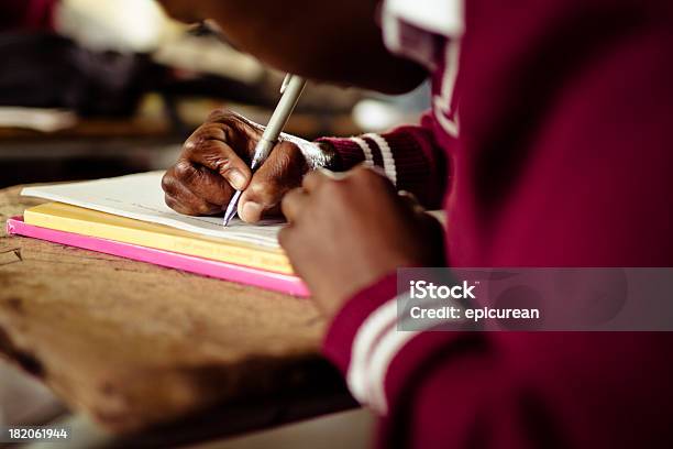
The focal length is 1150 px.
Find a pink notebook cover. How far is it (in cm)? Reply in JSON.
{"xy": [165, 259], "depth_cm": 87.7}
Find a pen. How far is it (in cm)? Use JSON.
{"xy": [271, 132], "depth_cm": 97.9}
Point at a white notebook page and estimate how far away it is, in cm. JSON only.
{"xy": [151, 206], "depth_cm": 97.4}
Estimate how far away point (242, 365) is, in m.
0.71
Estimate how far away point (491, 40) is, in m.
0.70
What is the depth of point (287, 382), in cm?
72.9
